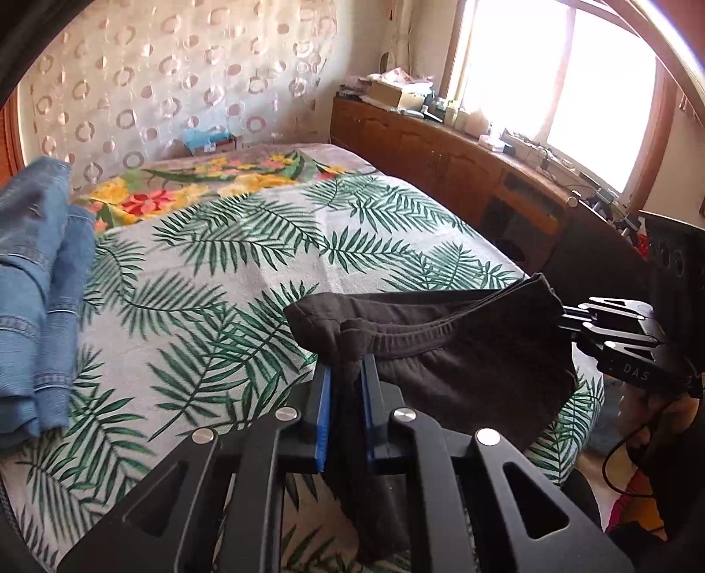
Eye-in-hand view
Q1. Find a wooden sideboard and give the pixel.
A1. (463,163)

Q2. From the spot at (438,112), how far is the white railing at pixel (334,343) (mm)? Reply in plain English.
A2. I can't find the white railing in this picture.

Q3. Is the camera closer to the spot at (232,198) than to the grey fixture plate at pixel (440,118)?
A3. This image doesn't seem to have a grey fixture plate in it.

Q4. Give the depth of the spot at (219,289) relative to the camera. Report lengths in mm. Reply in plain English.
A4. Around 218 mm.

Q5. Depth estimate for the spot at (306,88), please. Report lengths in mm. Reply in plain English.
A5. Close to 1570 mm.

